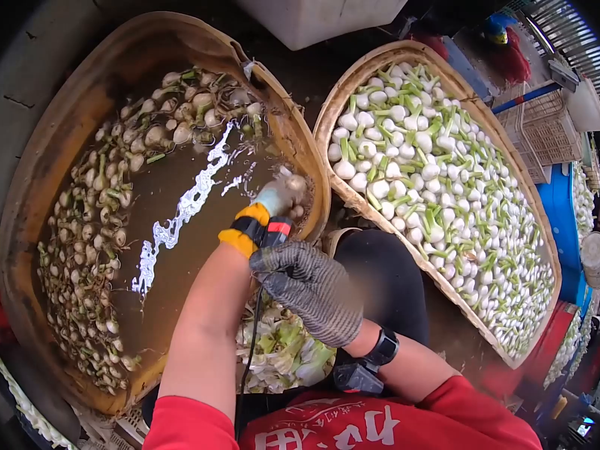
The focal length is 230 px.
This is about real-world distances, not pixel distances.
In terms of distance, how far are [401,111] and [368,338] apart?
0.57m

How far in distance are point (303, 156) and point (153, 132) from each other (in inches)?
15.12

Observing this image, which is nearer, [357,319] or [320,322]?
[320,322]

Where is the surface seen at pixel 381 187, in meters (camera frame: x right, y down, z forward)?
(0.202, -0.095, 0.546)

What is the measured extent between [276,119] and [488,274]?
798 millimetres

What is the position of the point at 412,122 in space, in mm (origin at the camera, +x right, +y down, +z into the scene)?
(310, -289, 543)

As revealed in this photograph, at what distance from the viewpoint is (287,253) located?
0.22 meters

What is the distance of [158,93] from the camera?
463 millimetres

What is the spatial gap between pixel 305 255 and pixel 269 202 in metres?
0.20

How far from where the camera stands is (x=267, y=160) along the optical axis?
0.50 m

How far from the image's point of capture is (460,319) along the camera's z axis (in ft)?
2.82

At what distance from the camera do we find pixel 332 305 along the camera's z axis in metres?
0.20

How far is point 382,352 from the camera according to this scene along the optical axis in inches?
8.92

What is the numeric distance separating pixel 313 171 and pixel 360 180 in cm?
13.8

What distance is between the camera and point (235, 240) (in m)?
0.33

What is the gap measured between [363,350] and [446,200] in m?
0.52

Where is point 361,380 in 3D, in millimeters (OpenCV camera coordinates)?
(69, 173, 210)

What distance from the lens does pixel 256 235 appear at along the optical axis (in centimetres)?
35.1

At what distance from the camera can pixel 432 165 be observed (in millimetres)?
528
